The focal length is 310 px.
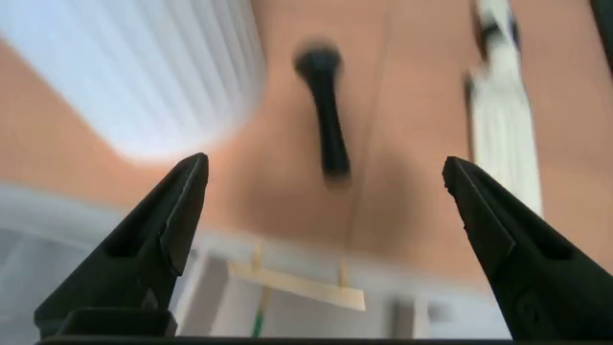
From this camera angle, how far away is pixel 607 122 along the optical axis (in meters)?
0.238

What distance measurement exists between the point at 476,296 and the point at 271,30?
0.909 feet

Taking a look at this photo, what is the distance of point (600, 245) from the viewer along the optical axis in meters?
0.192

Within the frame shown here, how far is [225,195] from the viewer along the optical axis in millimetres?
227

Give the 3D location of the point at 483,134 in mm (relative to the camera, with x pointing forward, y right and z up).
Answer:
(231, 132, 27)

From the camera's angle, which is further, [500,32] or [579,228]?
[500,32]

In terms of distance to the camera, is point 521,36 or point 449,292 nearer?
point 449,292

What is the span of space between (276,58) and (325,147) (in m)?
0.114

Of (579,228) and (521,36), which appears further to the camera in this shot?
(521,36)

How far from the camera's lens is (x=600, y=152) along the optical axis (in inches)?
8.86

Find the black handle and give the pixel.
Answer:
(326, 114)

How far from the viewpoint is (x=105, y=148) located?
0.262m

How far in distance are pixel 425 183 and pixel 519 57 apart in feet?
0.500

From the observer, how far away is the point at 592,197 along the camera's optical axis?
206 mm

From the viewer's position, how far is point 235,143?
9.63 inches

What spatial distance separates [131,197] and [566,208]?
0.306m

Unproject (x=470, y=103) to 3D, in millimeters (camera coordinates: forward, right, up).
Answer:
(254, 135, 56)

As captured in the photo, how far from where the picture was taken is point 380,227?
208mm
